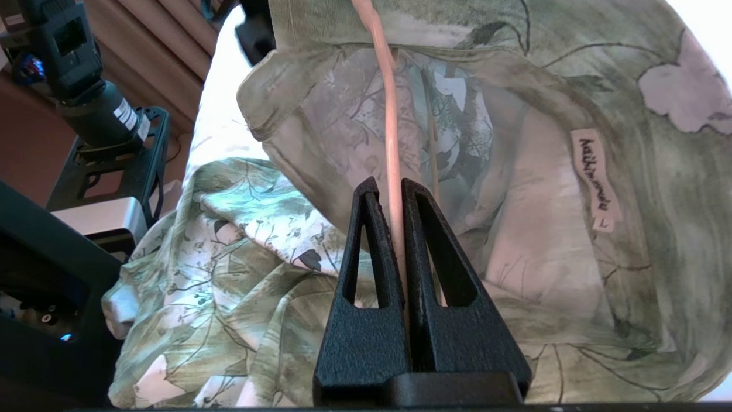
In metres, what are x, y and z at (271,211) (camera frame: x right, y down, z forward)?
(-0.085, 0.005, 0.340)

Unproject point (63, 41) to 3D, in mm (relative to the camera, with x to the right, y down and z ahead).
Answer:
(-392, -213, 481)

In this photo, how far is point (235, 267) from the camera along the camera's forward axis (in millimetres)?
319

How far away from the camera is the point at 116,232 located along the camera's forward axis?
0.473 metres

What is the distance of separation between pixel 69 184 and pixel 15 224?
0.880 ft

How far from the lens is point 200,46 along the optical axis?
130.0 cm

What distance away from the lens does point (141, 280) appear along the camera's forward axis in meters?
0.409

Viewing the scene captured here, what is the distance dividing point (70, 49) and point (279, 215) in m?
0.411

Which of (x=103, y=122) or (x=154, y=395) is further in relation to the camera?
(x=103, y=122)

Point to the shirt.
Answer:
(544, 198)

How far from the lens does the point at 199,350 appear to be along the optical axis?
293mm

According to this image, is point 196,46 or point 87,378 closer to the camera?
point 87,378

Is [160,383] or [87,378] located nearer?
[160,383]

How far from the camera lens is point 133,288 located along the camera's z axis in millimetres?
410

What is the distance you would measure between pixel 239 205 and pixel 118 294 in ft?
0.576

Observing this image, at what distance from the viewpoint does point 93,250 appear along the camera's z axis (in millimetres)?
398

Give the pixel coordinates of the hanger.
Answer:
[392,139]

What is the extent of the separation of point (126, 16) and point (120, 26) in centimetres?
3.6

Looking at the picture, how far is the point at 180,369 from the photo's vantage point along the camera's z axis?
28.2 cm
